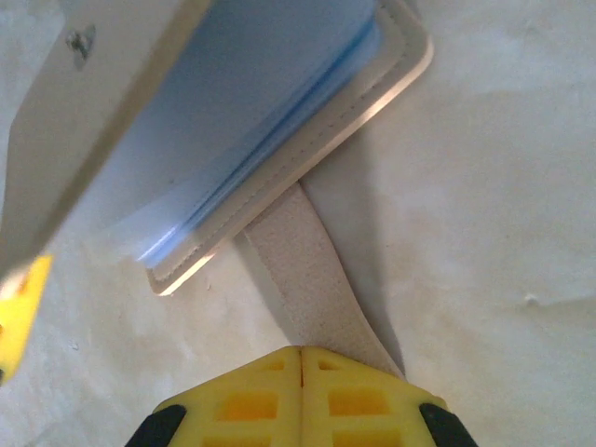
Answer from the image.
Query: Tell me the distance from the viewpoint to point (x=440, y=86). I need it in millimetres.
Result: 71 millimetres.
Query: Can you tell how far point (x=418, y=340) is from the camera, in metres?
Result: 0.078 metres.
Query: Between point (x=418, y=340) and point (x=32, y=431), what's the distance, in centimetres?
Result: 25.1 centimetres.
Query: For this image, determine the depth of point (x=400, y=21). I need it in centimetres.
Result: 7.2 centimetres.
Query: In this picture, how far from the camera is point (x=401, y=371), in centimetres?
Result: 8.1 centimetres.
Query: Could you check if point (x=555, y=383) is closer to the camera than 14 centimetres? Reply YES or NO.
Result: YES.
